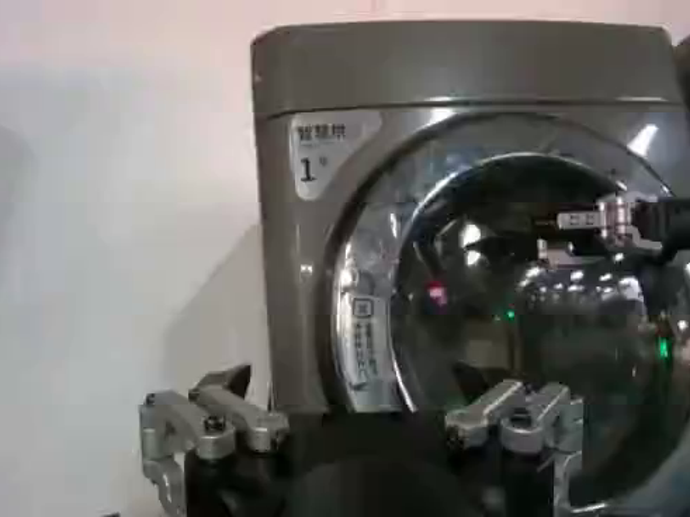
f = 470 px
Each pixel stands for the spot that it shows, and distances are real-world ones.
The estimated distance from pixel column 529, row 276 to pixel column 3, row 482 is 1.352m.
Measured from the camera, the farther of pixel column 18, row 291 and pixel column 350, row 382 is pixel column 18, row 291.
Between pixel column 90, row 299 and pixel column 18, row 291, the distance is 0.200m.
